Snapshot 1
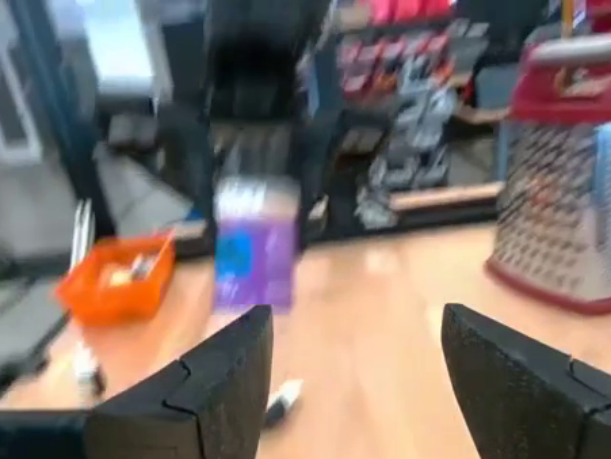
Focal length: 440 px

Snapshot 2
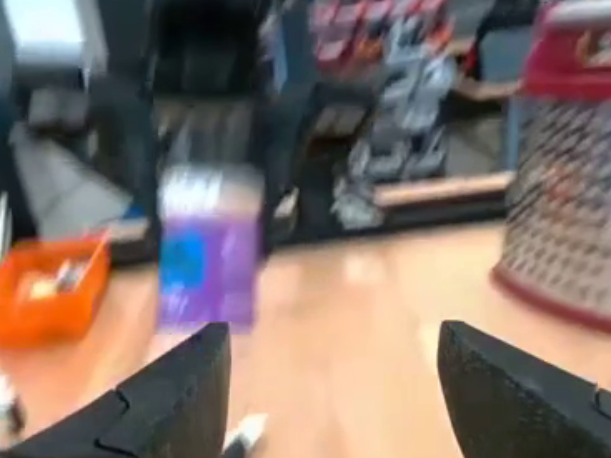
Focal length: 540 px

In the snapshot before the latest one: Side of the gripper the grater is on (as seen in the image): right
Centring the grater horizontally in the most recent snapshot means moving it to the left.
